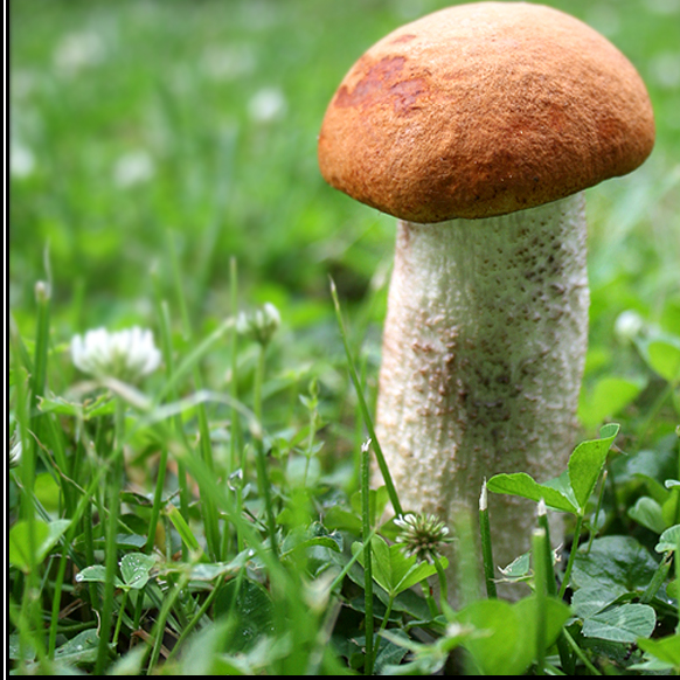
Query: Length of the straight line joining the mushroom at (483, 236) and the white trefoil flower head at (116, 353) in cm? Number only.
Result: 9.2
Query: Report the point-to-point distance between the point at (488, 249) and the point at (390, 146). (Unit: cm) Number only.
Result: 3.3
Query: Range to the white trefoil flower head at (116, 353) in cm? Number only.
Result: 28.9
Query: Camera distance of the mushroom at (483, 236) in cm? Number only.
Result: 27.3
